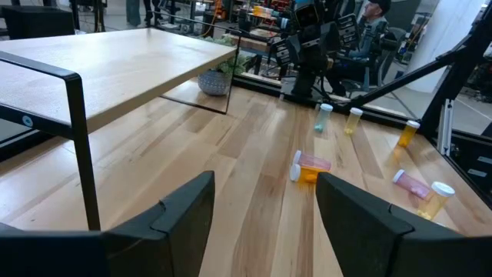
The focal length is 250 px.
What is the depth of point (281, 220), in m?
0.327
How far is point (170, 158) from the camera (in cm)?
39.3
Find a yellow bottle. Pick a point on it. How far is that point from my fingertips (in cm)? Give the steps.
Where the fingertips would meet: at (270, 184), depth ≈ 11.0 cm
Yellow bottle: at (412, 126), depth ≈ 57.9 cm
Ahead = object depth - fingertip depth = 57.9 - 11.0 = 46.9 cm
Right of the fingertips ≈ 37.7 cm
Down from the fingertips ≈ -5.2 cm
Straight-line distance = √(ahead² + right² + down²) = √(46.9² + 37.7² + (-5.2)²) = 60.4 cm
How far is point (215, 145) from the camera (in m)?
0.450
